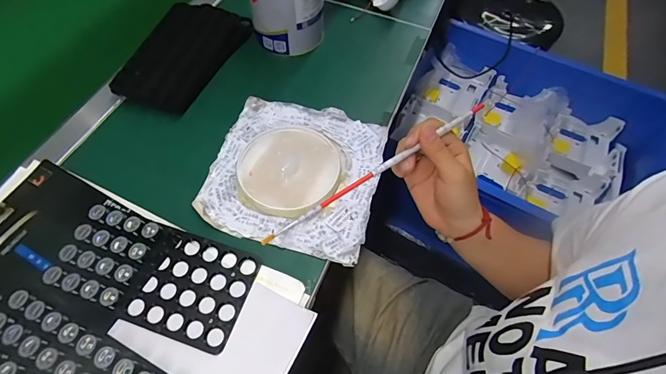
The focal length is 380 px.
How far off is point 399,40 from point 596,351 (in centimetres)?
49.9

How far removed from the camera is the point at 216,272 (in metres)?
0.386

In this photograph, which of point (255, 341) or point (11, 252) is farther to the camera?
point (11, 252)

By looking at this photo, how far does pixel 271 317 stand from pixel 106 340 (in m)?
0.151

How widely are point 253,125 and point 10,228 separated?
28.8cm

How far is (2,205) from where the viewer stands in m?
0.422

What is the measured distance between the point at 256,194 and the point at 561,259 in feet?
1.089

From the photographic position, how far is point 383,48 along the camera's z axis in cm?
60.3

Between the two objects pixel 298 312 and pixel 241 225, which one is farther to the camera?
pixel 241 225

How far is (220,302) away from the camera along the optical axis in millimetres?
372

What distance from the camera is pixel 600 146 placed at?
882 mm

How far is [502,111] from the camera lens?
0.887 metres

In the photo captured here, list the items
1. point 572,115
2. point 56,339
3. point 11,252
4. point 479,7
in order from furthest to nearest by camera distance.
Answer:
point 479,7 > point 572,115 > point 11,252 > point 56,339

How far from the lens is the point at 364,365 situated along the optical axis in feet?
1.739

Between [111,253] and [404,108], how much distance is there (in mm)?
638

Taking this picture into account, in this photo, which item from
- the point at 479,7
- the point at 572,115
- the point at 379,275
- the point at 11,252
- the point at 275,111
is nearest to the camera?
the point at 11,252

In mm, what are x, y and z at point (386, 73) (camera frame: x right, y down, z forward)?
(84, -178, 595)

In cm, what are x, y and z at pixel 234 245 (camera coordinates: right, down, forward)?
(-10.4, 6.2, 40.2)

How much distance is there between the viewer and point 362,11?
63.8 cm

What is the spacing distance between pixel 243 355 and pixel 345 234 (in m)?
0.158

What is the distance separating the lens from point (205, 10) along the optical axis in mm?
576

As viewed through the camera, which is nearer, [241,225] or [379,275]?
[241,225]

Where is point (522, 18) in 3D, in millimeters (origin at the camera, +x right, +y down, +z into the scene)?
(533, -474, 1064)
